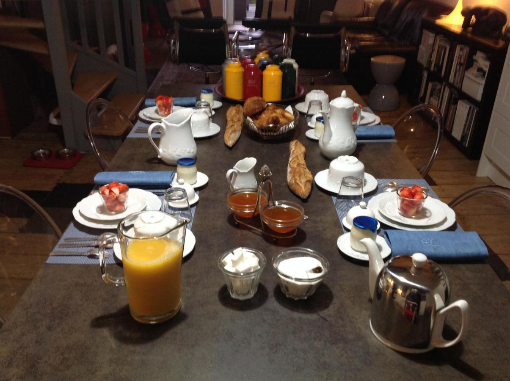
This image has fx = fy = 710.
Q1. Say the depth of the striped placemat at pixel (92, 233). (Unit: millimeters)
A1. Approximately 1593mm.

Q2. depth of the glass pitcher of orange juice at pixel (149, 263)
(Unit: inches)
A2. Approximately 51.3in.

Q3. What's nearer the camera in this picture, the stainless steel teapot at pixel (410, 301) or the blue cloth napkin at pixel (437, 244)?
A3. The stainless steel teapot.

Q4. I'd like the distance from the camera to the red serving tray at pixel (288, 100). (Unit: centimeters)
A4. Approximately 253.9cm.

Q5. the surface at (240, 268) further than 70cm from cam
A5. Yes.

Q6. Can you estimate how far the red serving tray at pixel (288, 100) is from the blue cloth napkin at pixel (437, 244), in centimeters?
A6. Approximately 114.9cm.

